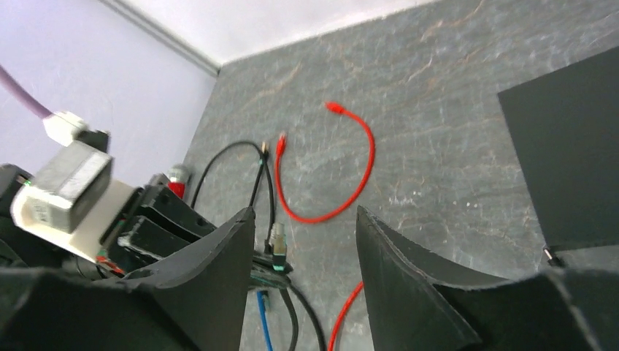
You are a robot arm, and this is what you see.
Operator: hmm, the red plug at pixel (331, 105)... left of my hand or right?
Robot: right
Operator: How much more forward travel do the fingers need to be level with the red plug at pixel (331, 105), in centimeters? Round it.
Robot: Roughly 32 centimeters ahead of the tips.
